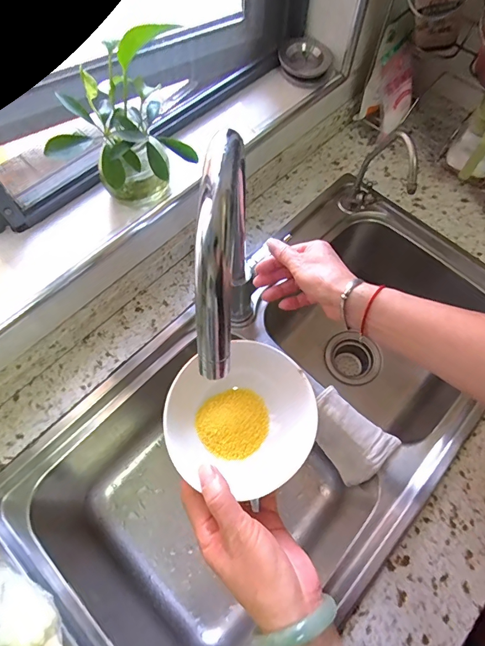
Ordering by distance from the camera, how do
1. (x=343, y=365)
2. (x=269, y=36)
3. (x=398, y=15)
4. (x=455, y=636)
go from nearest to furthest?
(x=455, y=636) < (x=398, y=15) < (x=269, y=36) < (x=343, y=365)

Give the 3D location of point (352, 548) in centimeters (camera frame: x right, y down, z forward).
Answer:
(13.1, 26.9, 48.0)

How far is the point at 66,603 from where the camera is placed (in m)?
0.453

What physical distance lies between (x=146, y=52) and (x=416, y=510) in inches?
26.13

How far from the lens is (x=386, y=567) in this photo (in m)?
0.464

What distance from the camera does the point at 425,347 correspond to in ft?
1.171

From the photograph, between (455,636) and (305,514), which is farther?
(305,514)

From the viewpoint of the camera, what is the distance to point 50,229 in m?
0.527

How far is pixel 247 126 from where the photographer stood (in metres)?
0.634

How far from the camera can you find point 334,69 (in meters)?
0.652

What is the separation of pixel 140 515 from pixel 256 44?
31.58 inches

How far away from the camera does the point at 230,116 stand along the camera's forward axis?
638 mm

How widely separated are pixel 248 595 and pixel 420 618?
0.282 meters

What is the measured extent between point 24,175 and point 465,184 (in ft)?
2.373

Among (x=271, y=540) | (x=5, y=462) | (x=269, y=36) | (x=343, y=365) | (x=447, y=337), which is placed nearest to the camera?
(x=271, y=540)

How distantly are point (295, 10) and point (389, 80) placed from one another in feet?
0.607

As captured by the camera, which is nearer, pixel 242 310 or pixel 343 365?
pixel 242 310

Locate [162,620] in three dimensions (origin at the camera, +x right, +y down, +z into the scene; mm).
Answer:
(-114, 426, 587)

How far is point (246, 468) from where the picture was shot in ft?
1.197

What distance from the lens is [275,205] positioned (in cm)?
67.5

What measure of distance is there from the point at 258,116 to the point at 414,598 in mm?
697

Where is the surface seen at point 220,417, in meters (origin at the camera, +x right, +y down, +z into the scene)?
(-0.020, 0.089, 0.379)
